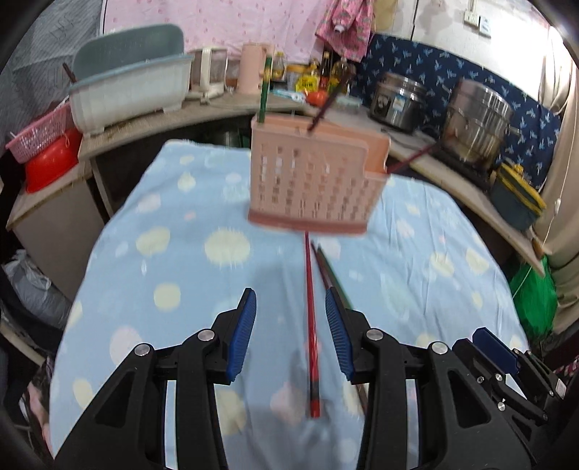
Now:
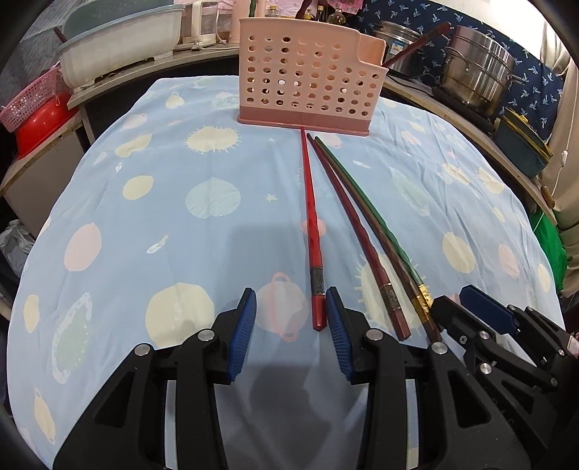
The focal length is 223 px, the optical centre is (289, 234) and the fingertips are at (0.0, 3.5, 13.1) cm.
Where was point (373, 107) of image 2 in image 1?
[372, 211]
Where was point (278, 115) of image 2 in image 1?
[285, 221]
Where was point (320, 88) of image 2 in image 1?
[325, 198]
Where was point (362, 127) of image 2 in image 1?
[361, 228]
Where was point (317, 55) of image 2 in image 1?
[324, 167]
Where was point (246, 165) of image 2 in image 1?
[259, 284]
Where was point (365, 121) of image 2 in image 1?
[364, 224]
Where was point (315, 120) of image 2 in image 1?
[319, 225]
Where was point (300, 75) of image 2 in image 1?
[308, 186]
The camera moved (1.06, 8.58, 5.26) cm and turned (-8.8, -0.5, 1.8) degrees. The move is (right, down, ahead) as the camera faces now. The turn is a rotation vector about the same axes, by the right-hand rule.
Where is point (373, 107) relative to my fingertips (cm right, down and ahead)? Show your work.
Match in image 1: (372, 211)
Lens distortion: too large to triangulate
Estimated depth ≈ 25.1 cm
Right of the camera ≈ 11.3 cm
Down from the camera ≈ -17.2 cm
Offset = (right, down, depth) - fingertips = (11.3, -17.2, 25.1) - (0.0, 3.5, 13.1) = (11.3, -20.7, 12.0) cm
Between the fingers? no
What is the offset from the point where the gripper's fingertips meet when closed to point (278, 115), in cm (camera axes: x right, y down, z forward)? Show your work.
Match in image 1: (285, 221)
Lens distortion: too large to triangulate
Estimated depth ≈ 25.9 cm
Right of the camera ≈ -1.5 cm
Down from the camera ≈ -15.4 cm
Offset = (right, down, depth) - fingertips = (-1.5, -15.4, 25.9) - (0.0, 3.5, 13.1) = (-1.5, -18.9, 12.8) cm
Between the fingers? no
